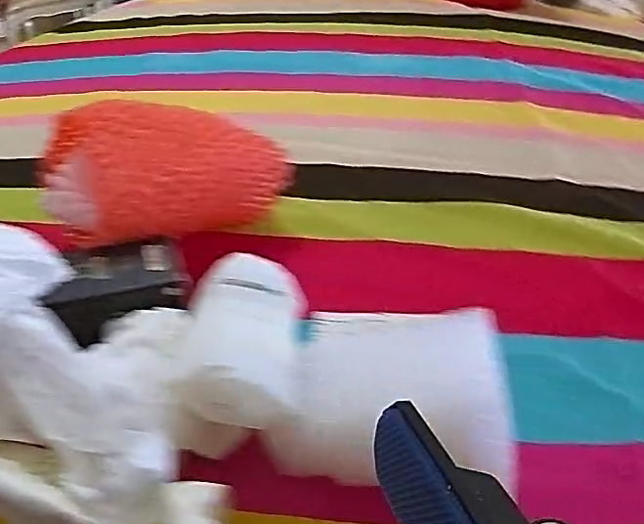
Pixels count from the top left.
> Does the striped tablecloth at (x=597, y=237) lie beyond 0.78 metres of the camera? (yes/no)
no
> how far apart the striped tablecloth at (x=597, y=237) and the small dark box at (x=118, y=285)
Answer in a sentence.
From the striped tablecloth at (x=597, y=237) to the small dark box at (x=118, y=285) it is 0.281 metres.
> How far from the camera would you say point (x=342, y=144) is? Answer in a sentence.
The range from the camera to point (x=342, y=144) is 0.436 metres.
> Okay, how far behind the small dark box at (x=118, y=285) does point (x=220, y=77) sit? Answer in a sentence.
Point (x=220, y=77) sits deeper in the scene than the small dark box at (x=118, y=285), by 0.296 metres.
